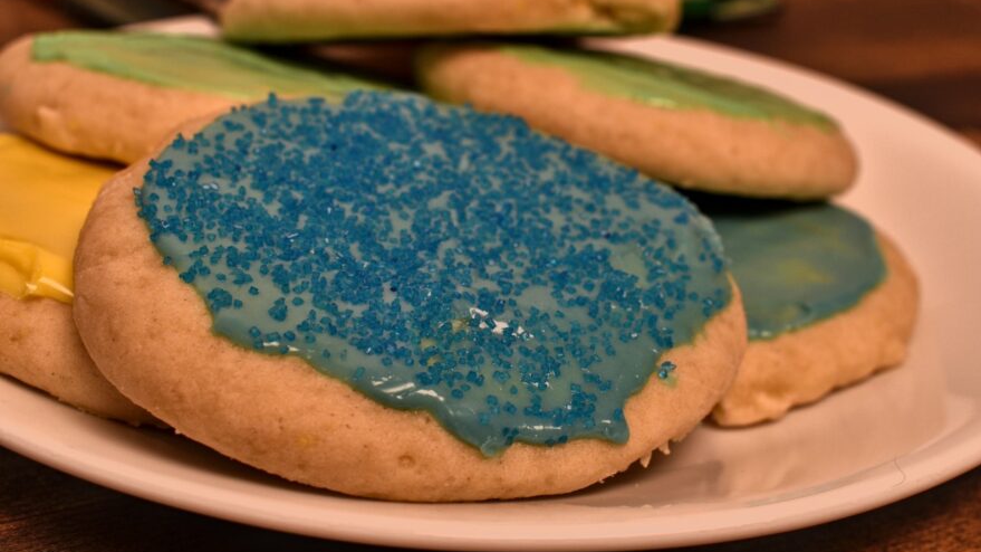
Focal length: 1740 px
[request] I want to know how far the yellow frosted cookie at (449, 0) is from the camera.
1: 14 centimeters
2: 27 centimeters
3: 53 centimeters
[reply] 2
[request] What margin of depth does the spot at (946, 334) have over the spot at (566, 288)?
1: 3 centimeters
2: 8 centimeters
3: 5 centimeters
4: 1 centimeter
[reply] 3
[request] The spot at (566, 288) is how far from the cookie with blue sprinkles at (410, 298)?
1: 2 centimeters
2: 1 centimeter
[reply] 1
